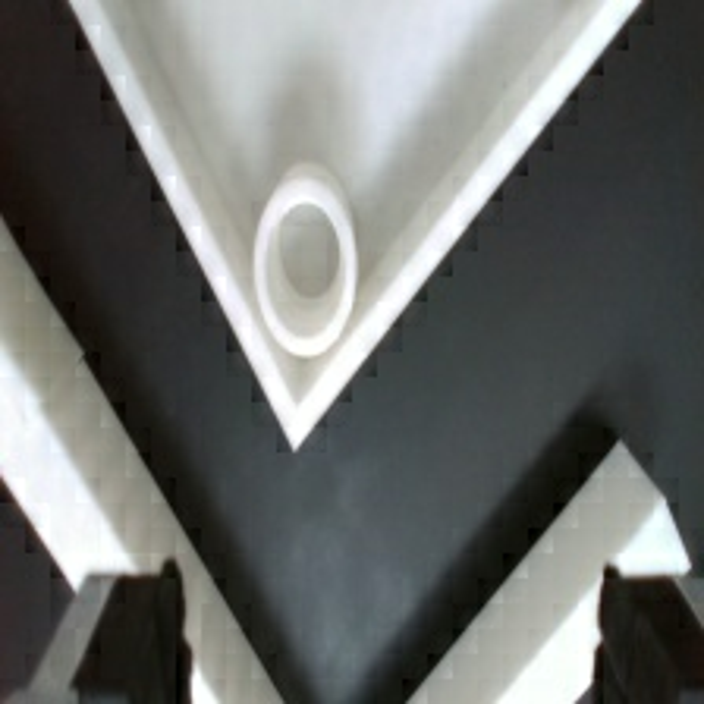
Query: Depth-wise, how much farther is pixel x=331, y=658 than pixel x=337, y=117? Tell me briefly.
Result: By about 4.0 cm.
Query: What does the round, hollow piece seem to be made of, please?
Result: It seems to be made of smooth white plastic.
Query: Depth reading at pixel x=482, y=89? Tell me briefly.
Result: Depth: 17.3 cm.
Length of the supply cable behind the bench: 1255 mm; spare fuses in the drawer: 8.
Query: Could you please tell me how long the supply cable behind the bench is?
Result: It is 1255 mm.
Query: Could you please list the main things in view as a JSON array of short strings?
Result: ["white tray-like piece with a raised rim", "white ring-shaped piece", "white bar on the left", "white bar on the right", "dark surface", "two dark gripper fingers"]
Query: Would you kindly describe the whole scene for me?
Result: A pale, raised-rim piece points its corner down towards the middle of the view, with an upright hollow ring sitting inside that corner. Two pale bars lie at angles on a dark surface below it. The tips of a dark gripper show at the bottom left and bottom right.
